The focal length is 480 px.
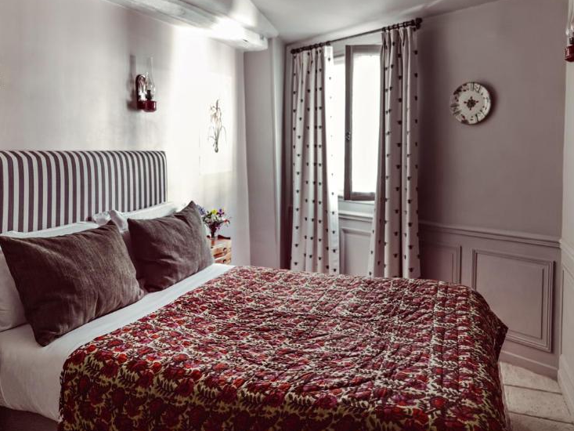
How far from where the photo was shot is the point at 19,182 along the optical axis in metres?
2.43

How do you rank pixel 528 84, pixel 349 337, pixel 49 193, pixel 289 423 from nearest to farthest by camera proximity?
pixel 289 423
pixel 349 337
pixel 49 193
pixel 528 84

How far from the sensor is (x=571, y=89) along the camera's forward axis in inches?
116

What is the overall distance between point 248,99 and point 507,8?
2.37m

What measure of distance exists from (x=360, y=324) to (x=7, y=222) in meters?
1.81

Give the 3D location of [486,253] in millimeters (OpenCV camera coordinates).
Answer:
(1475, 281, 3584)

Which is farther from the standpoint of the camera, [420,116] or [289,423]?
[420,116]

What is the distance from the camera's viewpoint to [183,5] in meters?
3.49

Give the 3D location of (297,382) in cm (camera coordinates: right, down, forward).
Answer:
(3, 56, 160)

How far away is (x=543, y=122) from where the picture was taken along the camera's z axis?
127 inches

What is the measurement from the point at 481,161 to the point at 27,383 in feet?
10.4

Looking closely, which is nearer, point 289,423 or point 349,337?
point 289,423

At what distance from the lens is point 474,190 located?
362 cm

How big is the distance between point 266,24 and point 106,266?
9.33 feet

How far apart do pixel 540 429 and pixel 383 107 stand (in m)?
2.51

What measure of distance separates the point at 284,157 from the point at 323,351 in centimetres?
317

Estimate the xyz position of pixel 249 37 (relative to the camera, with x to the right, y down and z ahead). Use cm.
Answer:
(-33, -156, 419)

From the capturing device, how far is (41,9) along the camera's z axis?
2.70 m

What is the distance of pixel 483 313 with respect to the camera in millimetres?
2366

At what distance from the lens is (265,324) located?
2189 mm

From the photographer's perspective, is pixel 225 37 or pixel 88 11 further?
pixel 225 37

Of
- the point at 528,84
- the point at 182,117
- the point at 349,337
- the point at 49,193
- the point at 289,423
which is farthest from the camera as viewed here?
the point at 182,117

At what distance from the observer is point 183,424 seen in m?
1.60
